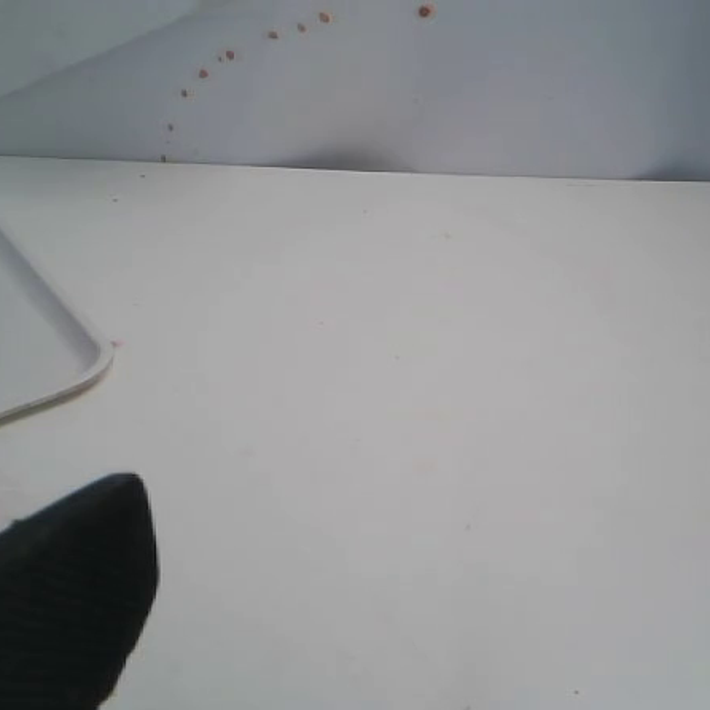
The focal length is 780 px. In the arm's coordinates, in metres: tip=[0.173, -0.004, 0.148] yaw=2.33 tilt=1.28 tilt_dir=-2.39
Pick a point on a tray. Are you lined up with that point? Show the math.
Tray: pixel (26, 374)
Going straight down, the gripper lands: below the picture
Error right in the picture ~ -0.228 m
Error up in the picture ~ 0.262 m
Picture right, in the arm's axes = (cos(yaw), sin(yaw)) = (cos(2.33), sin(2.33)) = (-0.688, 0.725)
Picture up, in the arm's axes = (-sin(yaw), cos(yaw)) = (-0.725, -0.688)
Move = error right * picture right + error up * picture up = -0.228 * (-0.688, 0.725) + 0.262 * (-0.725, -0.688) = (-0.033, -0.346) m
Goal = tip + move = (0.173, -0.004) + (-0.033, -0.346) = (0.140, -0.350) m
Length of the move = sqrt((-0.033)**2 + (-0.346)**2) = 0.348 m
Lined up (within 0.02 m)? 0.348 >= 0.02, so no
